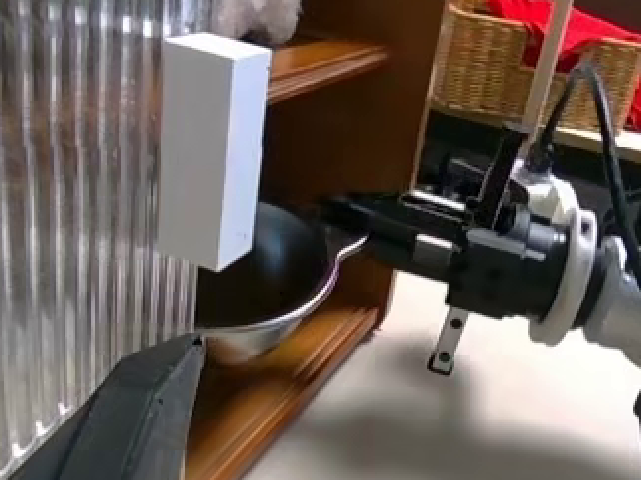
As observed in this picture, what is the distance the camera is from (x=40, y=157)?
17.3 cm

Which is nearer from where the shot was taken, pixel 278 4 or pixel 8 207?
pixel 8 207

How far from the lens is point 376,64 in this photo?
39.8 centimetres

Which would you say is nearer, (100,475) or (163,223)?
(100,475)

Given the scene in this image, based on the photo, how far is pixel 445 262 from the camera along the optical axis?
14.30 inches

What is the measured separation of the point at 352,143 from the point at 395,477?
18.5 cm

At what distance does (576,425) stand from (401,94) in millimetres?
206

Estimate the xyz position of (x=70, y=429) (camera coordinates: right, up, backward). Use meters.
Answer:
(-0.026, -0.020, -0.080)

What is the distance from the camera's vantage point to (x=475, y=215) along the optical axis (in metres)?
0.38

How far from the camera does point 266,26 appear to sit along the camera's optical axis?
0.34m

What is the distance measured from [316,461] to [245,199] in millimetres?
190

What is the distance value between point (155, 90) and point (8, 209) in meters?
0.06

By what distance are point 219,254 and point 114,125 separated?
46 millimetres

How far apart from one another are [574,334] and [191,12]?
1.274 ft

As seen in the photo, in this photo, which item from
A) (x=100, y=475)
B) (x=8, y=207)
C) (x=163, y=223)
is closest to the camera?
(x=100, y=475)

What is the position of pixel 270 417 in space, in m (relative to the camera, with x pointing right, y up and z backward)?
(-0.023, -0.085, -0.367)

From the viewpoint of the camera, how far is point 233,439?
0.34 meters

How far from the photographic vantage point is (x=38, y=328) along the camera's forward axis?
0.19 metres

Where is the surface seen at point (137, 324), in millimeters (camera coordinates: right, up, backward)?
(-53, -25, -229)

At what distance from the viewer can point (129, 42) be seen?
0.631ft

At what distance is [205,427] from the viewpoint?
1.153ft

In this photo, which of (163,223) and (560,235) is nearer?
(163,223)

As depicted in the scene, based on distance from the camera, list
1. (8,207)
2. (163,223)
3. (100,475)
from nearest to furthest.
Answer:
(100,475), (8,207), (163,223)
